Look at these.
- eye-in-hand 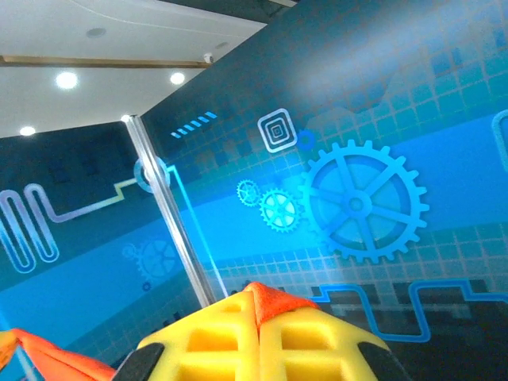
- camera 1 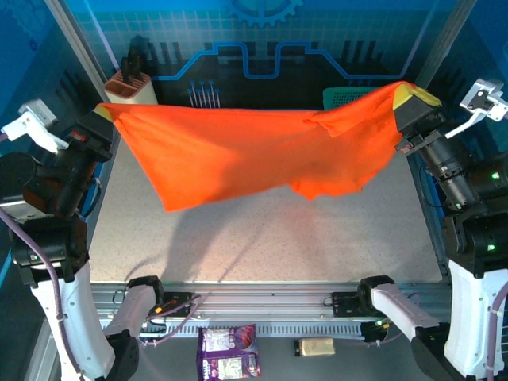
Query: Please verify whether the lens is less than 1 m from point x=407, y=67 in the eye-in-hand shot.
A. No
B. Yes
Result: B. Yes
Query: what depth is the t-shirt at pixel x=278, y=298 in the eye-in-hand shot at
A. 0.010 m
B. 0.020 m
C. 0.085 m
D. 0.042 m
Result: C. 0.085 m
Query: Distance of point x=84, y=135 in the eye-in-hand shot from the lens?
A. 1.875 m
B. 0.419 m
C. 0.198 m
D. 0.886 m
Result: D. 0.886 m
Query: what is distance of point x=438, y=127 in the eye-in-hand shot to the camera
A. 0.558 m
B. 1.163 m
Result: A. 0.558 m
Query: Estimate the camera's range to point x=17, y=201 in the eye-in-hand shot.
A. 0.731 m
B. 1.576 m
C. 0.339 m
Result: A. 0.731 m
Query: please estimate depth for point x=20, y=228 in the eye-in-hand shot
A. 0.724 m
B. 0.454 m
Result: A. 0.724 m
